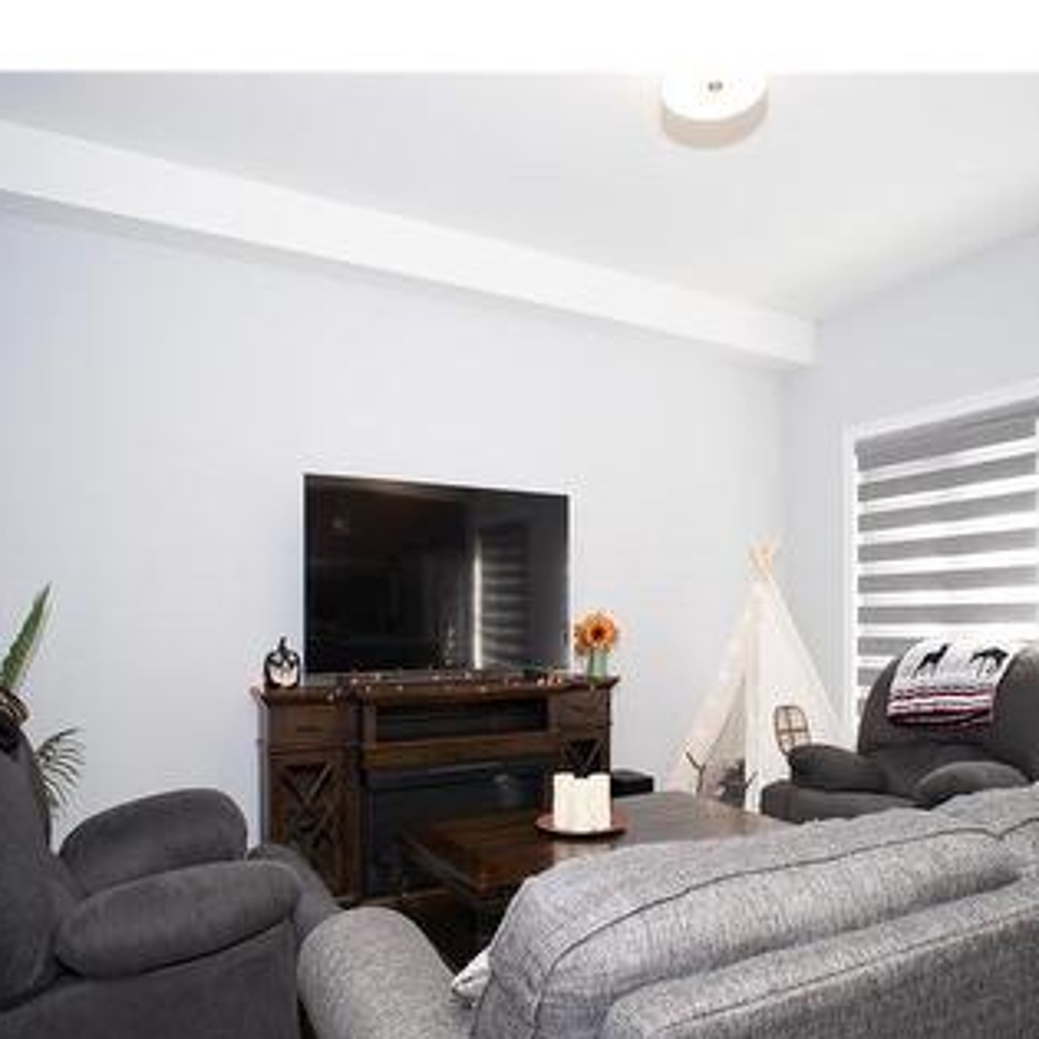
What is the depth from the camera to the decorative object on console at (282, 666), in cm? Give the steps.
Opposite edges: (282, 636), (282, 689)
Actual size across the line of sight ≈ 19.9 cm
Size in the image = 689 - 636 = 53 px
Focal length ≈ 820 px
Depth = focal length · actual size / size in the image = 820 · 19.9 / 53 = 307.9 cm
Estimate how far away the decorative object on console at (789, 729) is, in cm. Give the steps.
Opposite edges: (790, 703), (790, 754)
Actual size across the line of sight ≈ 23.3 cm
Size in the image = 754 - 703 = 51 px
Depth = focal length · actual size / size in the image = 820 · 23.3 / 51 = 374.6 cm
